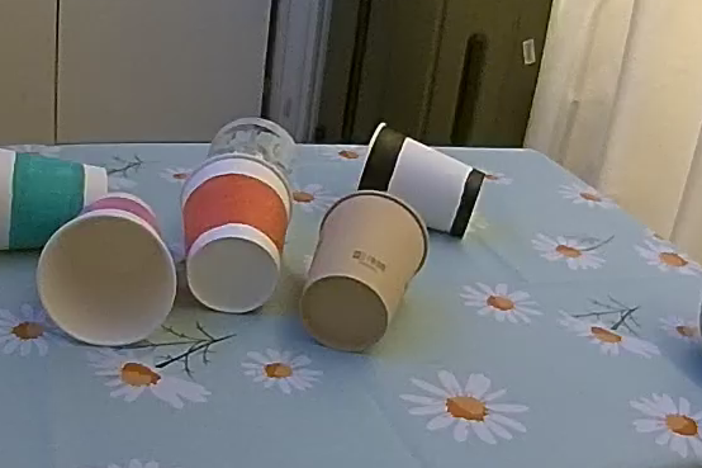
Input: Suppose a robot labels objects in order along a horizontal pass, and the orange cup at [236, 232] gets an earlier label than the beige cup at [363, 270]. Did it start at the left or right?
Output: left
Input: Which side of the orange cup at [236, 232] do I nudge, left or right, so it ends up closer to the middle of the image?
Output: left
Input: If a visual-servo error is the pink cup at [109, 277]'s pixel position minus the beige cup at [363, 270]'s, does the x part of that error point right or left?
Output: left
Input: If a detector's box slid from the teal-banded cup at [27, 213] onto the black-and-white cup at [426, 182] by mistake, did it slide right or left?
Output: right
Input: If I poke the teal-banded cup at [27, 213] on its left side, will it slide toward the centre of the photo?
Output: yes
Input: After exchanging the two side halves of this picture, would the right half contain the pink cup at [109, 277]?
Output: yes
